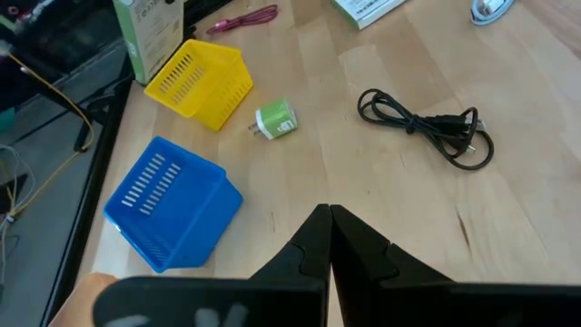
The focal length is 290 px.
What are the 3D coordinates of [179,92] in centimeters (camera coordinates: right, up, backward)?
(-18.8, 12.2, -48.2)

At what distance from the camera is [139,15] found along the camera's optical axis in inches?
10.75

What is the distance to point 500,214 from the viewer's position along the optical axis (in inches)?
8.55

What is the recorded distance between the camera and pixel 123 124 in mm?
557

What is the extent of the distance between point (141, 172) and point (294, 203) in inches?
8.22

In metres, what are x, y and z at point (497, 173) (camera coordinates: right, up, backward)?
(0.162, -0.005, -0.232)

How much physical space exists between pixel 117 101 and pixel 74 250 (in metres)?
0.305

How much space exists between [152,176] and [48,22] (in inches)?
84.39

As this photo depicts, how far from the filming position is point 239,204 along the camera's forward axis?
32.9cm

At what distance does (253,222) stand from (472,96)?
0.248m

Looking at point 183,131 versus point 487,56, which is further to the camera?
point 183,131

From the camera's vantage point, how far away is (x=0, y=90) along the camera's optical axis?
3.854 m

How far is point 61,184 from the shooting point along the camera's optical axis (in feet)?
8.248

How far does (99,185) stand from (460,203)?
0.519 m

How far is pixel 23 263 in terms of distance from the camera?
217.3 cm

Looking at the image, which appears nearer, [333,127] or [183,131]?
[333,127]

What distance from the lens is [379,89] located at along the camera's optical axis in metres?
0.326

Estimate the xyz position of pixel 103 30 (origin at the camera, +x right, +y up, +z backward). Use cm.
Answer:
(-222.2, 159.7, -341.2)

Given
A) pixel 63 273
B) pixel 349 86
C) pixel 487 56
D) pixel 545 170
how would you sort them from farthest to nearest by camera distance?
pixel 63 273 > pixel 349 86 > pixel 487 56 > pixel 545 170

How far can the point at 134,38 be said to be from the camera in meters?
0.286

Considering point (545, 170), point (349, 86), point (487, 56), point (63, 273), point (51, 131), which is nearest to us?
point (545, 170)

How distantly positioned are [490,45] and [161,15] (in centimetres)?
33.9
